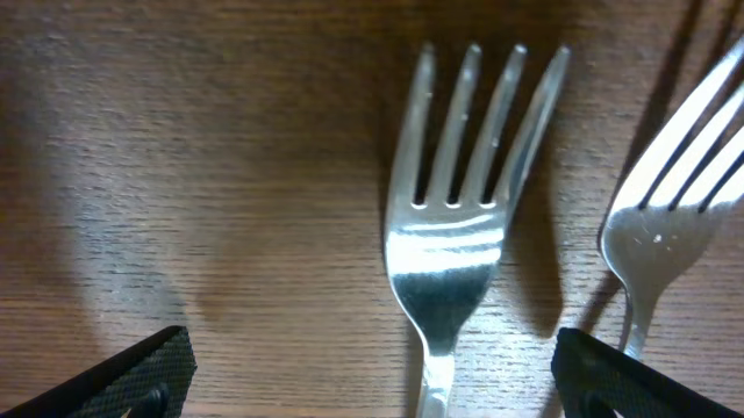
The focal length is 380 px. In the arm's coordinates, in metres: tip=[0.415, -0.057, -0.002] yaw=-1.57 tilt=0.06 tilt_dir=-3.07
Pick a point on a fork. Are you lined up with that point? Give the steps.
Fork: pixel (445, 233)
Spot straight below the gripper: (368, 327)
Gap right in the picture ≈ 0.016 m
Gap up in the picture ≈ 0.033 m
Picture right, in the arm's axes = (cos(yaw), sin(yaw)) = (cos(-1.57), sin(-1.57)) = (0.001, -1.000)
Picture up, in the arm's axes = (-sin(yaw), cos(yaw)) = (1.000, 0.001)
Move = gap right · picture right + gap up · picture up = 0.016 · (0.001, -1.000) + 0.033 · (1.000, 0.001) = (0.033, -0.016) m
New position = tip + move = (0.415, -0.057) + (0.033, -0.016) = (0.448, -0.073) m
Length of the move = √(0.033² + (-0.016)²) = 0.037 m
Lined up (within 0.02 m)? 0.037 ≥ 0.02, so no
